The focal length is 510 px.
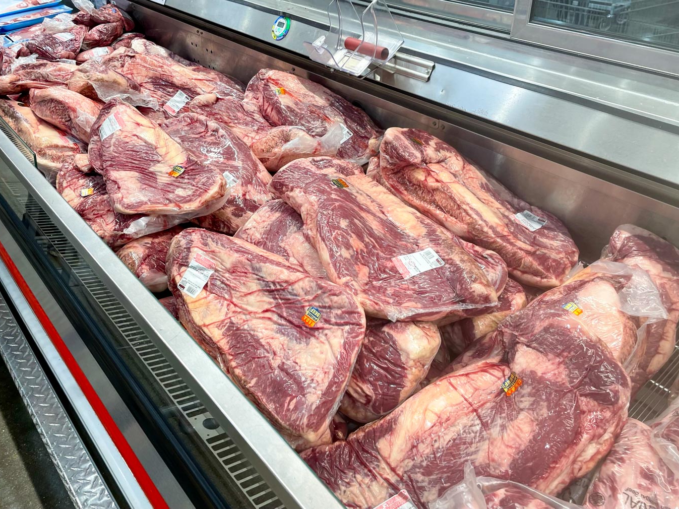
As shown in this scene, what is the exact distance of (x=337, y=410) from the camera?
1.64 m

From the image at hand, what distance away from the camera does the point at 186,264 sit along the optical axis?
167 cm

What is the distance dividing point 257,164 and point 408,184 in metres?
0.75

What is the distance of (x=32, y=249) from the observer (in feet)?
8.93

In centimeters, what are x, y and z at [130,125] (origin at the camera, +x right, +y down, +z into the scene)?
(-96, -60, 236)

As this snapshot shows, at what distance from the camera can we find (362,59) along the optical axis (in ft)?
8.34

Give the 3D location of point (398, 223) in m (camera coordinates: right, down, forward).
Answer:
(0.23, -0.12, 1.92)

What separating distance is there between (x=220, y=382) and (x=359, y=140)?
181 centimetres

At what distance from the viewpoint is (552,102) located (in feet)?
6.44

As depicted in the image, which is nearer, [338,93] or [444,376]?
[444,376]

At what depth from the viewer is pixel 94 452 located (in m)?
2.59

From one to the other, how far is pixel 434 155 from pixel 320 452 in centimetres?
132

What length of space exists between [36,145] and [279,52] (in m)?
1.46

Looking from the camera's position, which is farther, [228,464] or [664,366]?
[664,366]

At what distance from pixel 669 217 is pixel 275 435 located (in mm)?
1607

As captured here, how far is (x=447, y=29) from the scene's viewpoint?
2.51 m

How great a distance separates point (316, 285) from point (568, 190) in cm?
115

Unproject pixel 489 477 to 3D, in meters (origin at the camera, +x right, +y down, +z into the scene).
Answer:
(0.38, 0.56, 1.28)

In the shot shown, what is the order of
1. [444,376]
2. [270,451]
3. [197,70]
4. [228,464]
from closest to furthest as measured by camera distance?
[270,451] → [228,464] → [444,376] → [197,70]

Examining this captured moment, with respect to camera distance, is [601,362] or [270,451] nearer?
[270,451]

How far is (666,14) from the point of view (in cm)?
196

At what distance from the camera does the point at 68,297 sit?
2.33 meters

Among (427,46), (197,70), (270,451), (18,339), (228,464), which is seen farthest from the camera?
(197,70)
